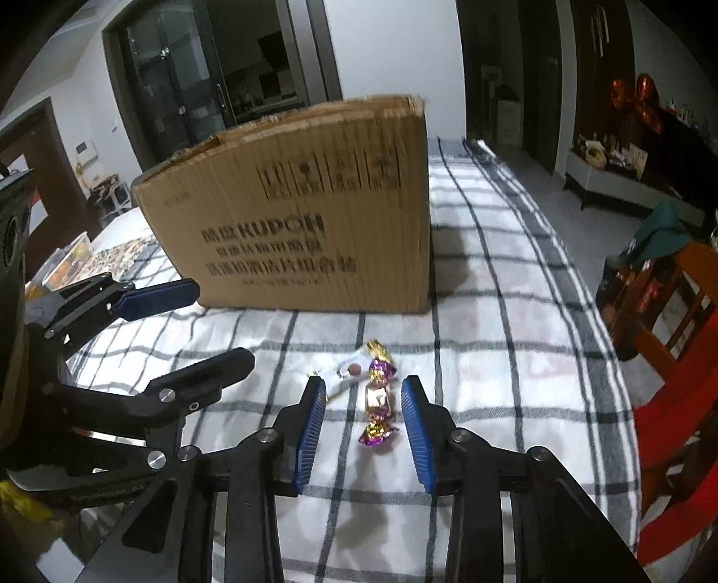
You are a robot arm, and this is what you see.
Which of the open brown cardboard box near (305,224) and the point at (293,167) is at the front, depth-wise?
the point at (293,167)

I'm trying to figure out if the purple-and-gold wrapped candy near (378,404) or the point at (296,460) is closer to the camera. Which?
the point at (296,460)

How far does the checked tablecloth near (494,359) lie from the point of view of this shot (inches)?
approximately 7.2 inches

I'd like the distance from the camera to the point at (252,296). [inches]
approximately 9.1 inches

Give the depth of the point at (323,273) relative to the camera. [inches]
approximately 7.7 inches

